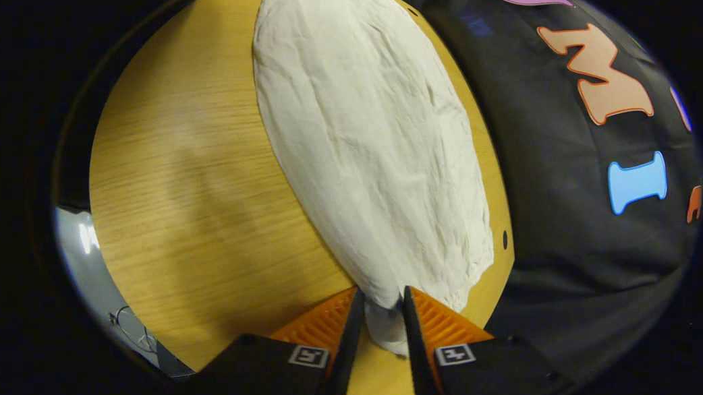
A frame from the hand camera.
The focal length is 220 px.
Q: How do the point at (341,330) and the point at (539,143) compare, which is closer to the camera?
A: The point at (341,330).
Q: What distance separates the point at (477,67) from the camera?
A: 0.516 m.
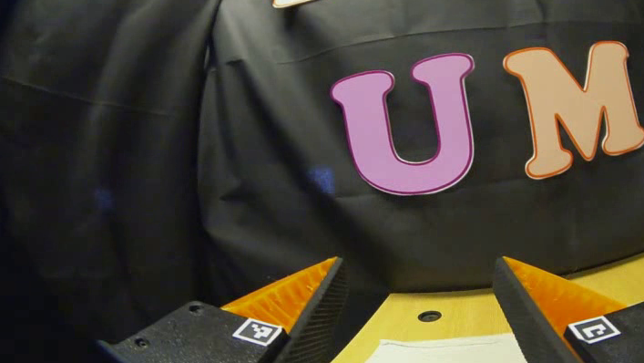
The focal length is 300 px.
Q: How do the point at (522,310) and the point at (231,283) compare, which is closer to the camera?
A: The point at (522,310).
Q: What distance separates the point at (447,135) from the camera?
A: 0.563 m.
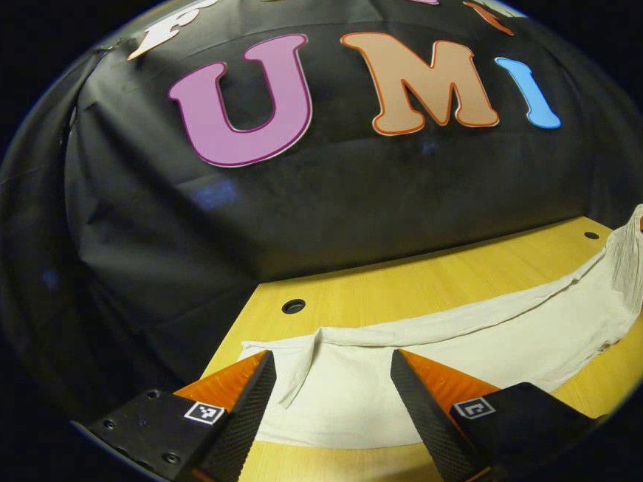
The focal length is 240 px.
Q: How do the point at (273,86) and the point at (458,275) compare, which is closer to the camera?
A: The point at (273,86).
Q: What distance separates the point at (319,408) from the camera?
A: 0.232 m.
